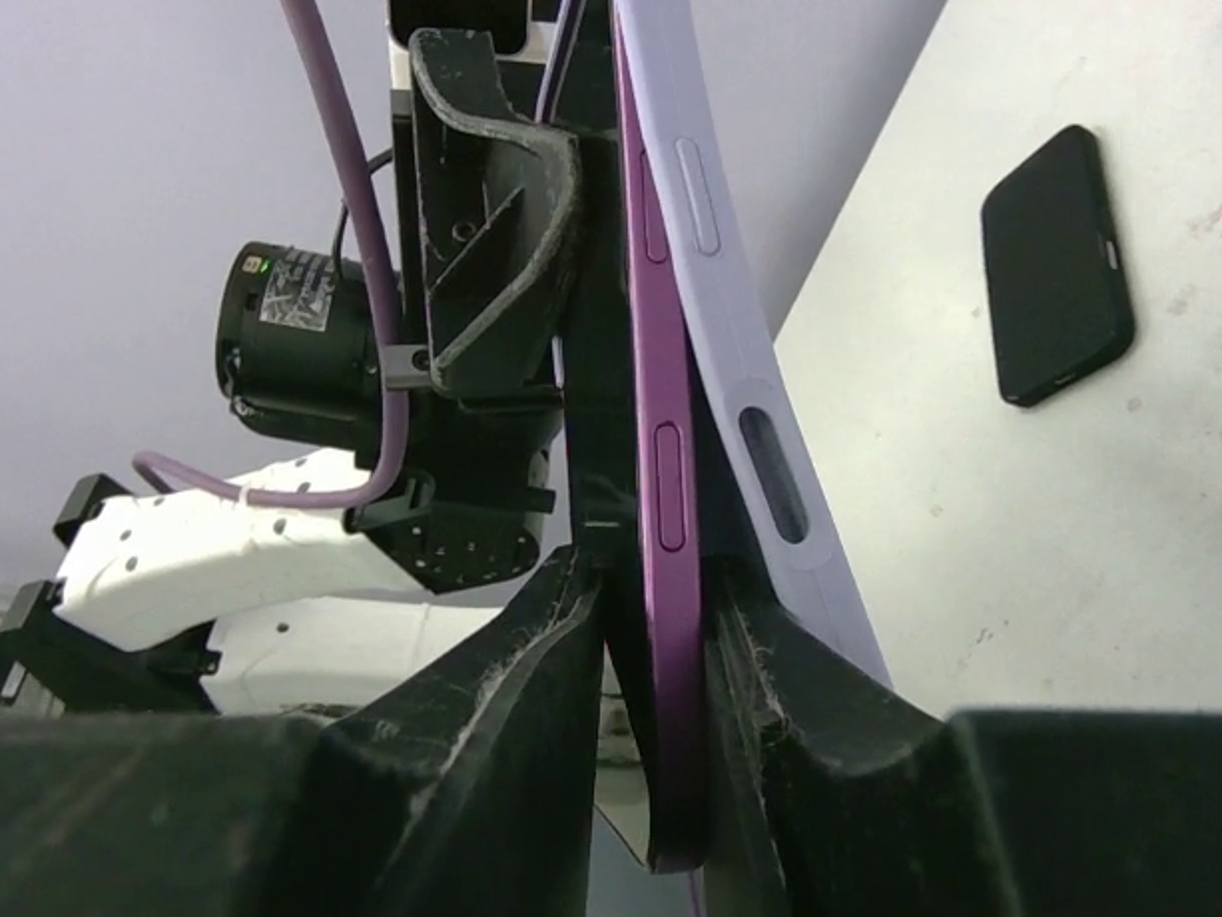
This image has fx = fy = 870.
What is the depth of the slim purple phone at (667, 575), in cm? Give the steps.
Actual size ≈ 9.6 cm
Endpoints: (652, 185), (679, 870)
Size in the image = √((679 − 652)² + (870 − 185)²) = 686 px
Depth = focal length × actual size / size in the image = 870 × 9.6 / 686 = 12.2 cm
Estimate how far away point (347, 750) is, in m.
0.039
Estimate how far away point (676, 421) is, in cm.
11.9
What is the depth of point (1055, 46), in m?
0.517
